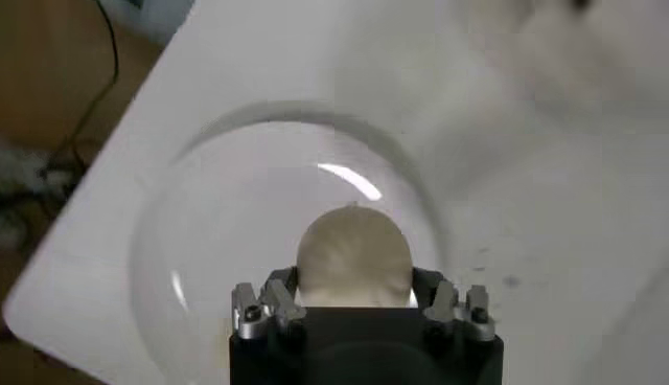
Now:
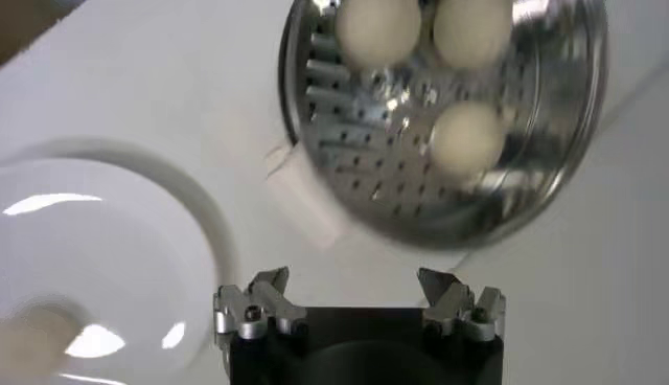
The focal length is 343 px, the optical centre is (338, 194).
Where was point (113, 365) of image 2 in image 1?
hidden
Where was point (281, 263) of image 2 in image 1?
[503, 210]
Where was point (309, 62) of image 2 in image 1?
out of view
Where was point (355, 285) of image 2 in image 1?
[602, 221]
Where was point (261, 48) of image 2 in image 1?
out of view
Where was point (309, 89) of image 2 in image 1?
out of view
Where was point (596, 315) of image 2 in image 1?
out of view
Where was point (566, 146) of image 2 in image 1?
out of view
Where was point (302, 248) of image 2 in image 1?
[525, 185]
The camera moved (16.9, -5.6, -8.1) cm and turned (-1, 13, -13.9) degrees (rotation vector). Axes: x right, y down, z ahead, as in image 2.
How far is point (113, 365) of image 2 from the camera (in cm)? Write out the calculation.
Match in image 1: hidden, so can't triangulate
Estimated depth ~ 45.8 cm
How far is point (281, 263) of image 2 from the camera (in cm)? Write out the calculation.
Match in image 1: (503, 210)
Lens distortion: small
Corrected for the turn = (503, 210) rotated by (1, -13, 13.9) degrees = (409, 230)
Parallax in x = 409 - 281 = 128 px
Pixels from centre = 409 - 338 = 71 px
Depth = (focal length * move right - pixels from centre * move ahead) / parallax = (343 * 16.9 - 71 * (-8.1)) / 128 = (5796.7 - (-575.1)) / 128 = 6371.8 / 128 = 49.8 cm
